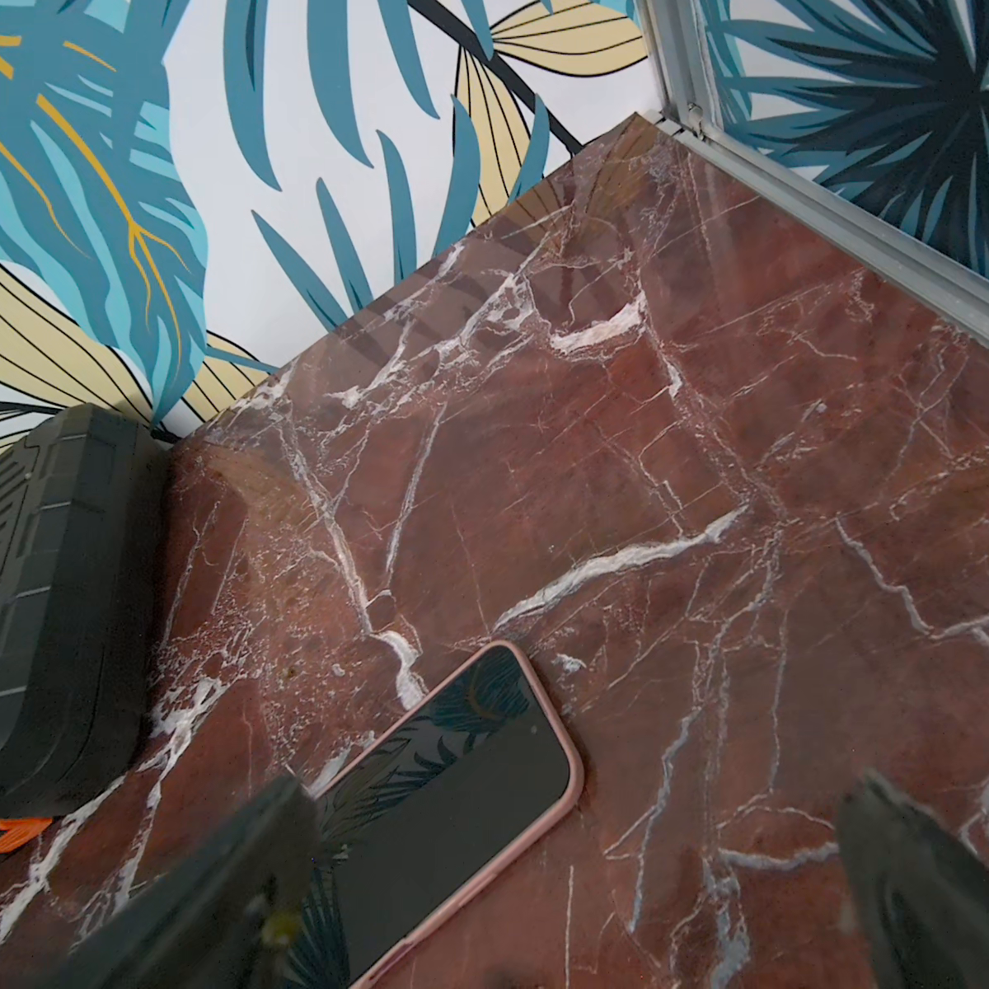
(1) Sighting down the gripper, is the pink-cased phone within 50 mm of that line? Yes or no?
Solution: no
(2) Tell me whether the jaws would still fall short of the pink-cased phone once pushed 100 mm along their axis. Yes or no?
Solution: no
